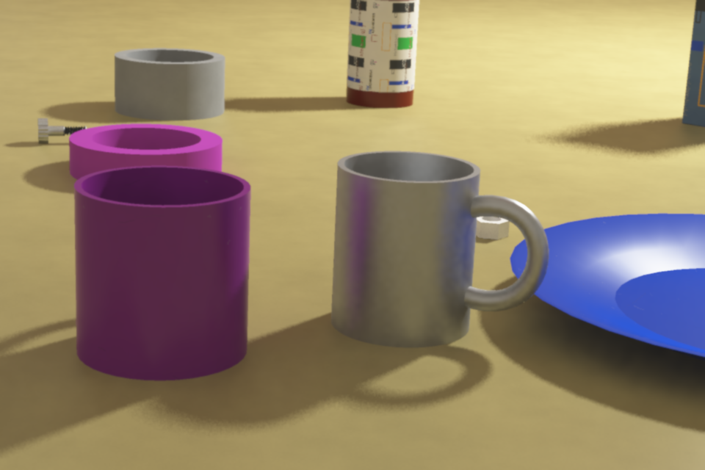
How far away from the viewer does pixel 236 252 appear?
55.4cm

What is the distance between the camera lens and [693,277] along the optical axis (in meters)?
0.711

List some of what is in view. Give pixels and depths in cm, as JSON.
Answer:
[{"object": "mug", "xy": [418, 249], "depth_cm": 58.6}, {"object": "bolt", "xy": [53, 131], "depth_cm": 98.5}]

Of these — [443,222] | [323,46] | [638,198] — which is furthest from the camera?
[323,46]

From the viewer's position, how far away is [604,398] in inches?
21.67

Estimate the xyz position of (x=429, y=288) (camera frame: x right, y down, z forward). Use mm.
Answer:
(35, 25, 593)

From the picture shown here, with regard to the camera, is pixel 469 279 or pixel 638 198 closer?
pixel 469 279

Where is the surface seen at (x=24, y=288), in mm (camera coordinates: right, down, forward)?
(-166, 27, 657)

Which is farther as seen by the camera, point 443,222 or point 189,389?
point 443,222

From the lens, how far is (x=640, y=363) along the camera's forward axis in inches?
23.33

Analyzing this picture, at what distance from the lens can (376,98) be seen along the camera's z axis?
3.932ft

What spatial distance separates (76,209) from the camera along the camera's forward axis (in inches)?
21.66

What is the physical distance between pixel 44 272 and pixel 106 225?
0.163m

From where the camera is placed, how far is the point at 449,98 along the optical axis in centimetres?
126.8

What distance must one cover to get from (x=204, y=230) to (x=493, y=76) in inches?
36.42

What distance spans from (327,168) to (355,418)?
0.448m

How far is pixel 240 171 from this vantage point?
928 mm

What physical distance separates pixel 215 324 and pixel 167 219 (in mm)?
52
